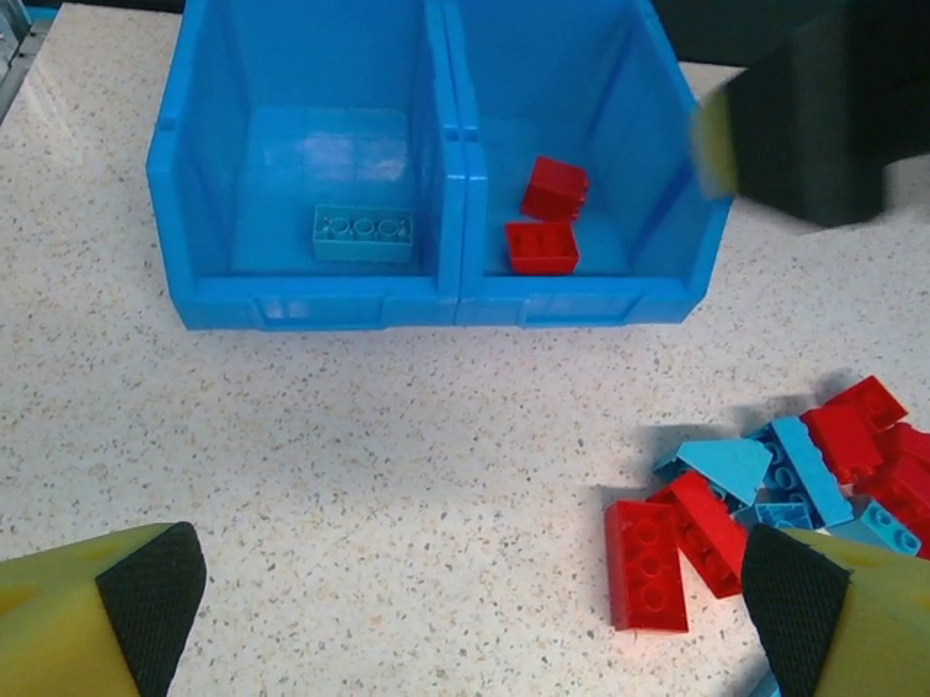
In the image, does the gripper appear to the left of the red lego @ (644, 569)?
Yes.

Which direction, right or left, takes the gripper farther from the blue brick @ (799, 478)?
Left.

